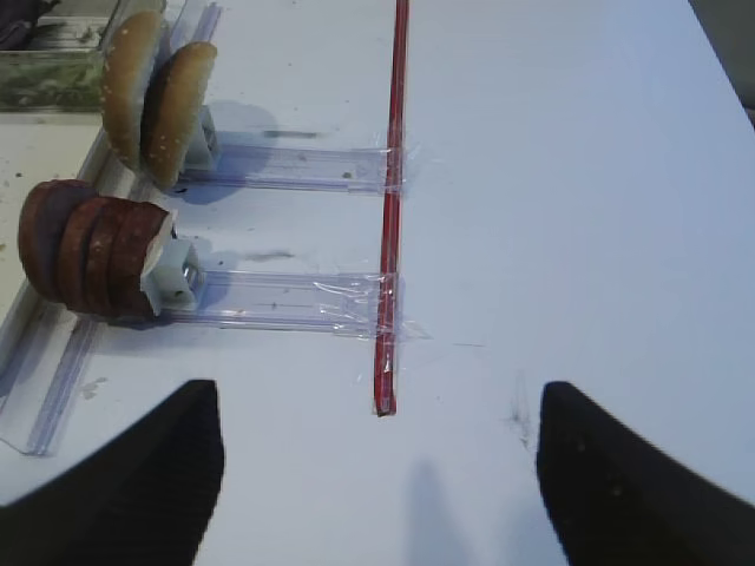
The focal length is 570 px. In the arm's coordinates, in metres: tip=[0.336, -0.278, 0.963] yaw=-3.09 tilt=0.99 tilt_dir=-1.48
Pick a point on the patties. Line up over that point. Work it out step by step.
Patties: pixel (89, 248)
Spot straight below the gripper: (401, 559)
Offset right in the image: about -0.149 m
Offset up in the image: about 0.130 m
Image right, in the arm's axes = (cos(yaw), sin(yaw)) = (cos(-3.09), sin(-3.09)) = (-0.999, -0.052)
Image up, in the arm's axes = (-sin(yaw), cos(yaw)) = (0.052, -0.999)
Move = offset right * image right + offset up * image up = -0.149 * (-0.999, -0.052) + 0.130 * (0.052, -0.999) = (0.156, -0.122) m
Goal = tip + move = (0.336, -0.278) + (0.156, -0.122) = (0.492, -0.400) m
Distance to move = sqrt(0.156^2 + (-0.122)^2) = 0.198 m
Lined up before the move (within 0.02 m)? 0.198 >= 0.02, so no
